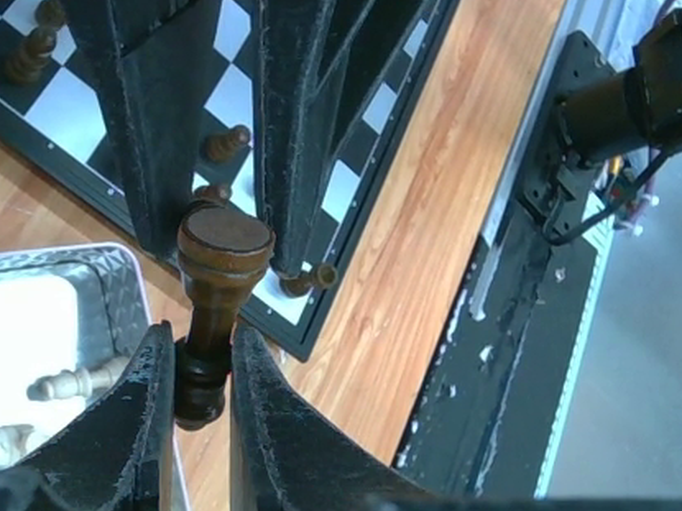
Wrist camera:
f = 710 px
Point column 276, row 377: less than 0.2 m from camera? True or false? True
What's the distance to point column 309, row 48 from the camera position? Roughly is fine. 0.12 m
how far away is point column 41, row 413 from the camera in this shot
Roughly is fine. 0.31 m
